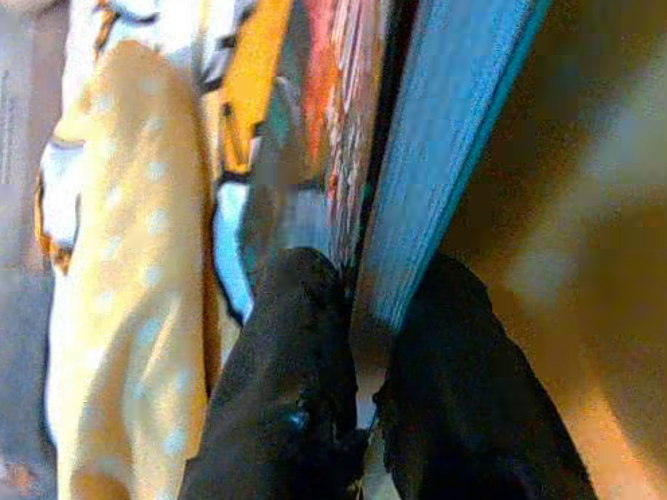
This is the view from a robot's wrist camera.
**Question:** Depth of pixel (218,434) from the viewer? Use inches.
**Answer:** 2.5 inches

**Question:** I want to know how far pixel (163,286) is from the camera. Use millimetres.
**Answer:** 241 millimetres

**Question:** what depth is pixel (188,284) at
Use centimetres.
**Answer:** 24.6 centimetres

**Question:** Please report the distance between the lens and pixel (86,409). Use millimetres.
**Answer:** 230 millimetres

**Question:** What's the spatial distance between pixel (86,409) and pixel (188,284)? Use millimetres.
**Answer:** 66 millimetres

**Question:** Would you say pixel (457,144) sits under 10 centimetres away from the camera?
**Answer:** yes

